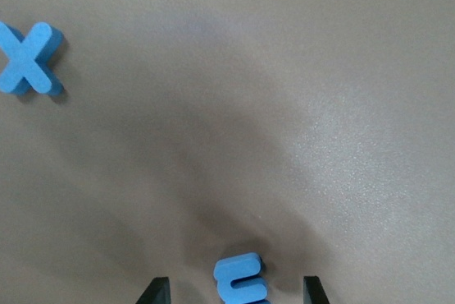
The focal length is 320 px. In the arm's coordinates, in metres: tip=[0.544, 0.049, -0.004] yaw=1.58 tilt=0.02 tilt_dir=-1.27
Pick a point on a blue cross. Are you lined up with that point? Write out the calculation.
Blue cross: pixel (29, 52)
Spot straight below the gripper: (236, 288)
Offset right in the picture ≈ -0.092 m
Offset up in the picture ≈ 0.118 m
Picture right, in the arm's axes = (cos(yaw), sin(yaw)) = (cos(1.58), sin(1.58)) = (-0.009, 1.000)
Picture up, in the arm's axes = (-sin(yaw), cos(yaw)) = (-1.000, -0.009)
Move = offset right × picture right + offset up × picture up = -0.092 × (-0.009, 1.000) + 0.118 × (-1.000, -0.009) = (-0.117, -0.093) m
New position = tip + move = (0.544, 0.049) + (-0.117, -0.093) = (0.427, -0.044) m
Distance to move = √((-0.117)² + (-0.093)²) = 0.149 m
Lined up (within 0.02 m)? 0.149 ≥ 0.02, so no
